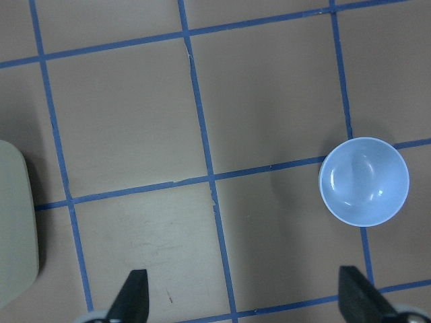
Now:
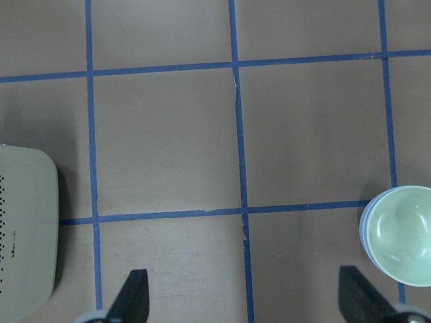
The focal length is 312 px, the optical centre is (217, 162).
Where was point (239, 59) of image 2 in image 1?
[189, 28]
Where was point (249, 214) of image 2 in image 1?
[216, 181]
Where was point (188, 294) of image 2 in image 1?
[166, 260]
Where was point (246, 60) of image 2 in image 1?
[196, 29]
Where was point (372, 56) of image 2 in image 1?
[321, 12]
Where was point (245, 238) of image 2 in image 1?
[214, 204]
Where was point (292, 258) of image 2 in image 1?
[260, 216]
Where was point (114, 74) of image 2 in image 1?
[66, 56]
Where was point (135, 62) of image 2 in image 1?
[85, 42]
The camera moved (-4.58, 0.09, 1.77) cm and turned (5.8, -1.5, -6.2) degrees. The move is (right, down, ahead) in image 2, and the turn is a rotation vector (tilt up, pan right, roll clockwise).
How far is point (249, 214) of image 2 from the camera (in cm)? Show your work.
Same point in image 1: (216, 181)
Lens distortion: small
Corrected for the turn = (216, 181) rotated by (-5.8, 1.5, 6.2) degrees = (220, 213)
Parallax in x = 220 − 249 = -29 px
Pixels from centre = 220 − 217 = 3 px
Depth = (focal length × move right − pixels from centre × move ahead) ÷ parallax = (312 × (-4.58) − 3 × 1.77) ÷ (-29) = (-1428.96 − 5.31) ÷ (-29) = -1434.27 ÷ (-29) = 49.5 cm
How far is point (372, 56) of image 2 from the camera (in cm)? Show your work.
Same point in image 1: (321, 12)
Lens distortion: small
Corrected for the turn = (321, 12) rotated by (-5.8, 1.5, 6.2) degrees = (339, 60)
Parallax in x = 339 − 372 = -33 px
Pixels from centre = 339 − 217 = 122 px
Depth = (focal length × move right − pixels from centre × move ahead) ÷ parallax = (312 × (-4.58) − 122 × 1.77) ÷ (-33) = (-1428.96 − 215.94) ÷ (-33) = -1644.9 ÷ (-33) = 49.8 cm
